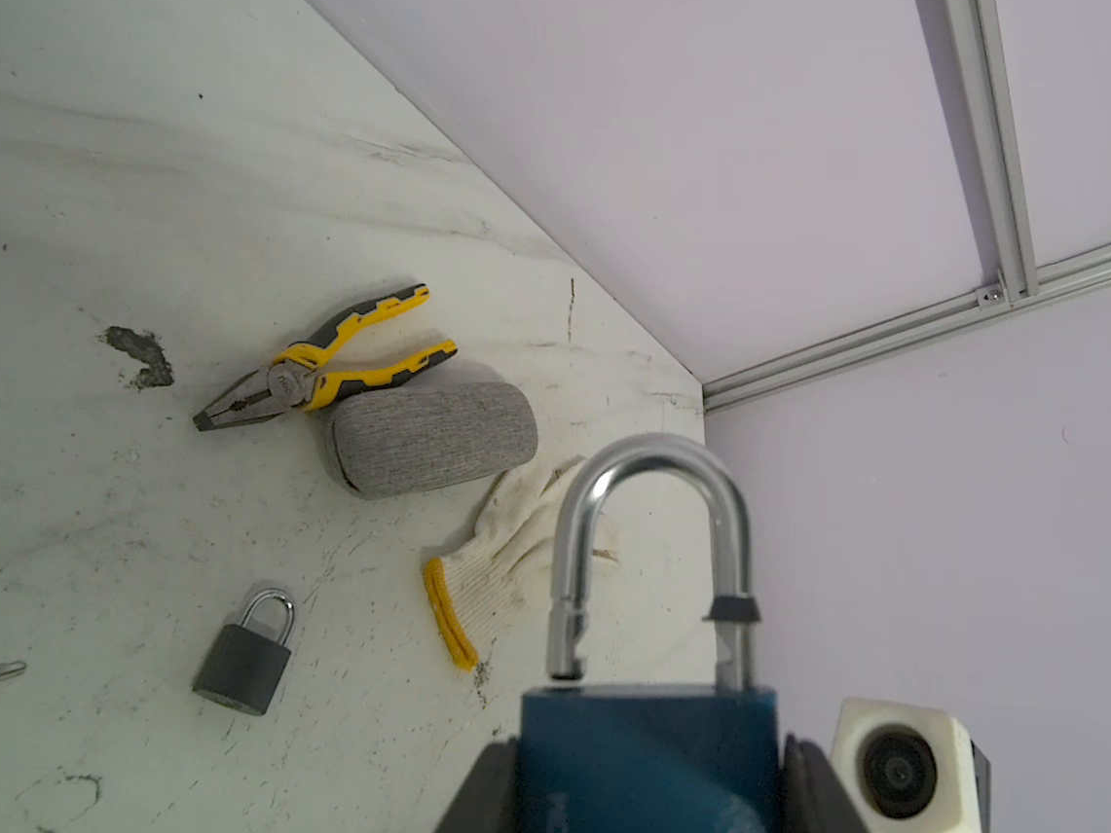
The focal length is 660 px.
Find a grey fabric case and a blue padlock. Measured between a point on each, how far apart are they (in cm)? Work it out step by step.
Grey fabric case: pixel (414, 435), depth ≈ 38.3 cm
Blue padlock: pixel (648, 804), depth ≈ 8.7 cm
Gap in the image plane ≈ 14.4 cm
Depth gap = 38.3 - 8.7 = 29.6 cm
Straight-line distance = √(gap in the image plane² + depth gap²) = √(14.4² + 29.6²) = 32.9 cm
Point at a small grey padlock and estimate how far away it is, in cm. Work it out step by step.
Position in the image: (245, 662)
Opposite edges: (219, 632), (286, 663)
Size in pixels = √((286 - 219)² + (663 - 632)²) = 74 px
Physical size ≈ 3.2 cm
Depth = focal length · physical size / size in pixels = 660 · 3.2 / 74 = 28.5 cm
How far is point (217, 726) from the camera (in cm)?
29.0
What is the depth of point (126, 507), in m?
0.283
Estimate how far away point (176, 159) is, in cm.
33.9
